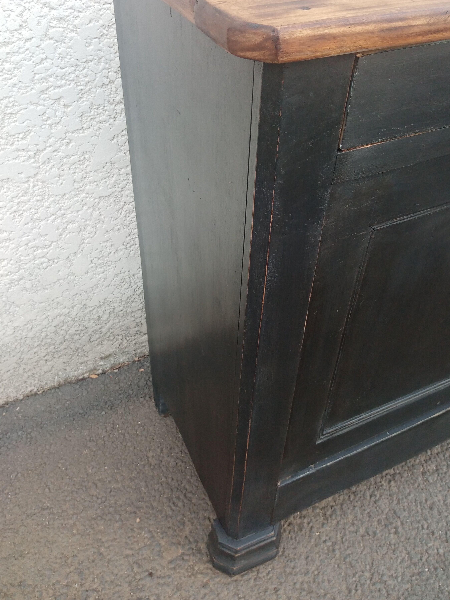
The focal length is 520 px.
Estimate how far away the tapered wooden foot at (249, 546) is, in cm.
101.5
